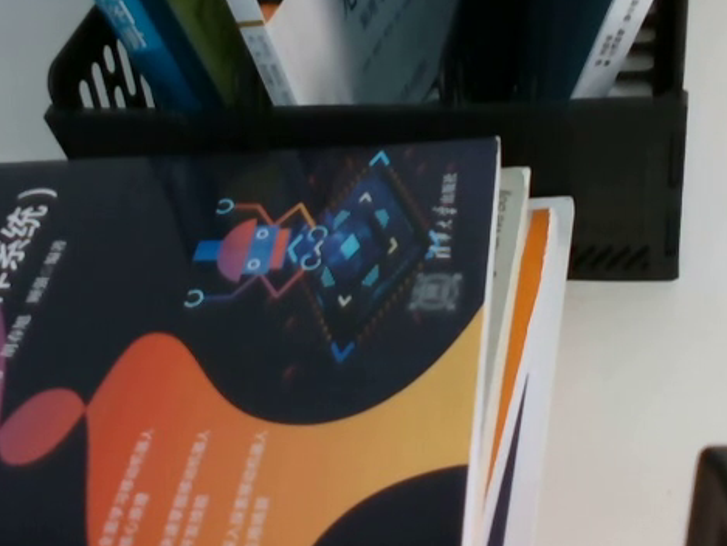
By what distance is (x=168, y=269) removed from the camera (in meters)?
0.297

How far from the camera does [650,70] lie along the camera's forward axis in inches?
18.27

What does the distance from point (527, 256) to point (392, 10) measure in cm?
18.5

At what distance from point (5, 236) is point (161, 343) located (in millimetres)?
86

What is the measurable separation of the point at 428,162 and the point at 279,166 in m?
0.051

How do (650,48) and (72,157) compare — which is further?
(650,48)

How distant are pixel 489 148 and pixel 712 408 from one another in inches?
4.98

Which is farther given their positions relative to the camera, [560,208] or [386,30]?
[386,30]

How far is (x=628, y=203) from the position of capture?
13.70 inches

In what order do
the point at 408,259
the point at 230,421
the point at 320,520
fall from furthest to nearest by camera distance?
1. the point at 408,259
2. the point at 230,421
3. the point at 320,520

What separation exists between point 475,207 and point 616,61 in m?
0.090

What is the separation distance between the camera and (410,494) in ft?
0.746

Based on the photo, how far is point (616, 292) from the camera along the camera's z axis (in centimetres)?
37.8

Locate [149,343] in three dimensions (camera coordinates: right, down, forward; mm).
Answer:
(-63, 21, 278)

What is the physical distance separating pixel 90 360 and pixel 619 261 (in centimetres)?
20.6

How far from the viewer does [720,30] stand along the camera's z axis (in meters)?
0.479

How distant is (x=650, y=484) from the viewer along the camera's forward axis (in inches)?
12.61

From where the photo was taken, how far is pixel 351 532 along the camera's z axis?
22.4 centimetres

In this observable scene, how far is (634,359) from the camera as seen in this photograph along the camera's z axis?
0.355 m

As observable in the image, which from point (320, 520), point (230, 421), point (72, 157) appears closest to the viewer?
point (320, 520)

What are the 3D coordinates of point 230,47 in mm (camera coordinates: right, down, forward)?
(-60, -102, 424)

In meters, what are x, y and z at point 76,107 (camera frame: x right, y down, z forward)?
(-0.121, -0.070, 0.402)
